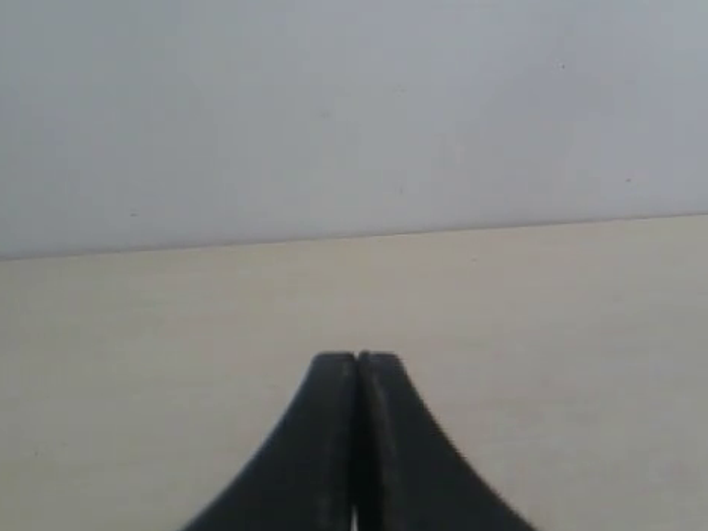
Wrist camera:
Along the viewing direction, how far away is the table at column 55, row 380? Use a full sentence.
Measured from the camera, the table at column 55, row 380 is 0.506 metres away.

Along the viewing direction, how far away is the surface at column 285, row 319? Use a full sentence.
Measured from the camera, the surface at column 285, row 319 is 0.581 metres away.

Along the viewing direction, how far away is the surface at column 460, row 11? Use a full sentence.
Measured from the camera, the surface at column 460, row 11 is 0.645 metres away.

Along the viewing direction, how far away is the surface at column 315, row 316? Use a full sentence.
Measured from the camera, the surface at column 315, row 316 is 0.586 metres away.

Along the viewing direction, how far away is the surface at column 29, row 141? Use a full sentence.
Measured from the camera, the surface at column 29, row 141 is 0.616 metres away.

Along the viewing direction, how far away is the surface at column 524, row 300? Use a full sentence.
Measured from the camera, the surface at column 524, row 300 is 0.621 metres away.

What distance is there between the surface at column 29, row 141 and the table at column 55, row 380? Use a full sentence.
distance from the surface at column 29, row 141 to the table at column 55, row 380 is roughly 0.221 metres

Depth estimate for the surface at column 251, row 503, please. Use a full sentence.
The surface at column 251, row 503 is at a depth of 0.076 metres.

